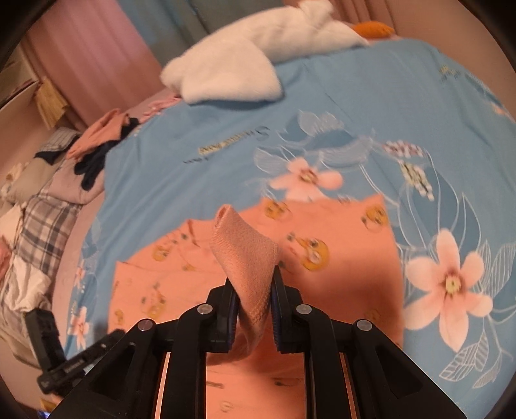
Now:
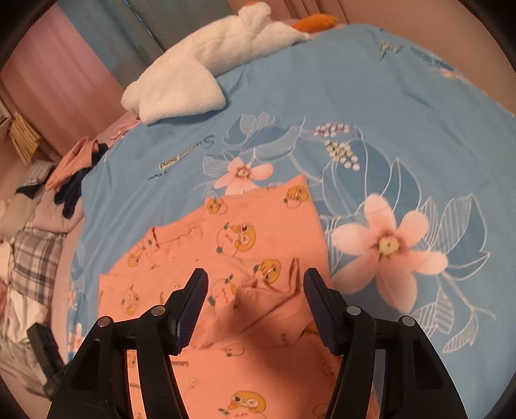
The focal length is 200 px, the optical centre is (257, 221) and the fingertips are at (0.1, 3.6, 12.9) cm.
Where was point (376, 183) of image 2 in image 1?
[447, 217]
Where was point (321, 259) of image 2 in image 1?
[396, 292]
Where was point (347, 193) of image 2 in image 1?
[422, 223]
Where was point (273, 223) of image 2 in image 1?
[349, 244]
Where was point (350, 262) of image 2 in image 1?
[420, 297]
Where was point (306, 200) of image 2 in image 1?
[386, 224]
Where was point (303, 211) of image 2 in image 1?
[383, 237]
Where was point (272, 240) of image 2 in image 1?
[349, 264]
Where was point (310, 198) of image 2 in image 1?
[388, 223]
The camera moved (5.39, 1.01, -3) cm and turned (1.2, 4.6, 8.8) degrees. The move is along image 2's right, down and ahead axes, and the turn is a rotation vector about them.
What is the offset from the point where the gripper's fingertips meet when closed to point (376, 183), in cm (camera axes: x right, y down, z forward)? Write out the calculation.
Match in image 1: (447, 217)
Lens distortion: too large to triangulate
Estimated depth: about 17.6 cm
Right of the camera: about 12.2 cm
Down from the camera: about -4.0 cm
From the fingertips = (right, down, depth) - fingertips = (12.2, -4.0, 17.6) - (0.1, 3.6, 12.9) = (12.1, -7.6, 4.7) cm
Between the fingers? no
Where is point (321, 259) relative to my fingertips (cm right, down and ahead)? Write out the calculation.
Match in image 1: (396, 292)
Lens distortion: too large to triangulate
Estimated depth: about 16.1 cm
Right of the camera: about 5.4 cm
Down from the camera: about 3.2 cm
From the fingertips = (right, down, depth) - fingertips = (5.4, 3.2, 16.1) - (0.1, 3.6, 12.9) = (5.3, -0.4, 3.2) cm
Between the fingers? no
